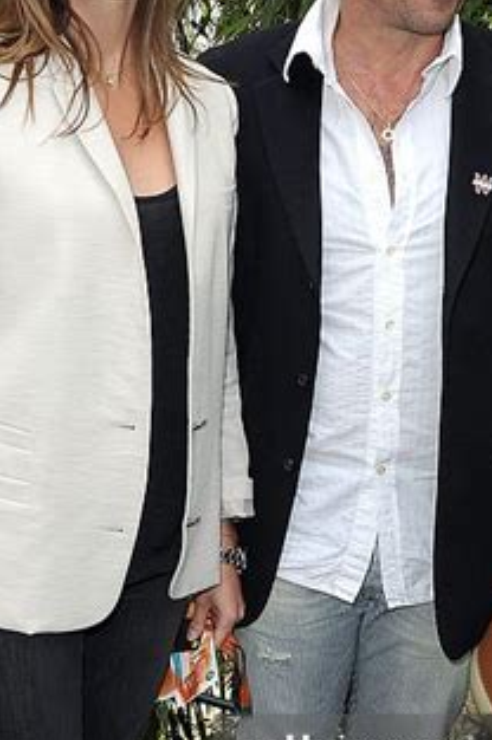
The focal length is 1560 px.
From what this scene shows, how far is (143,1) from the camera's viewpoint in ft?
5.88

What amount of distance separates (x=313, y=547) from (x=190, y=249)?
48 centimetres

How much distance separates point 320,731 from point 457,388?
0.54 m

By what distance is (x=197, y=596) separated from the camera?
2026 mm

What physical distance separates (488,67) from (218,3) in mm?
1085

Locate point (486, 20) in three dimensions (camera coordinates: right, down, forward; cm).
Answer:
(40, -58, 262)

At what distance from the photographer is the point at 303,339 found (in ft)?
6.44

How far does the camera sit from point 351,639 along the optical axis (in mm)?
2119

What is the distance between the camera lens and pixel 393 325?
1.96 m

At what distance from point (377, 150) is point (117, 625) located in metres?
0.68

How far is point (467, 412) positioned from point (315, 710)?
0.48 metres

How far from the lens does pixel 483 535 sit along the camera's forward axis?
81.2 inches

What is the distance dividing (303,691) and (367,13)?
0.90 meters

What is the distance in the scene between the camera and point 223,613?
2073 mm

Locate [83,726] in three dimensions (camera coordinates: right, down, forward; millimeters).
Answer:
(-196, 430, 1861)

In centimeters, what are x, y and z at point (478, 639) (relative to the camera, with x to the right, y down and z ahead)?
(32, 37, 213)

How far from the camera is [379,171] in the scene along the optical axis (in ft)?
6.47

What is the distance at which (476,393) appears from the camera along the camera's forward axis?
2.00 meters
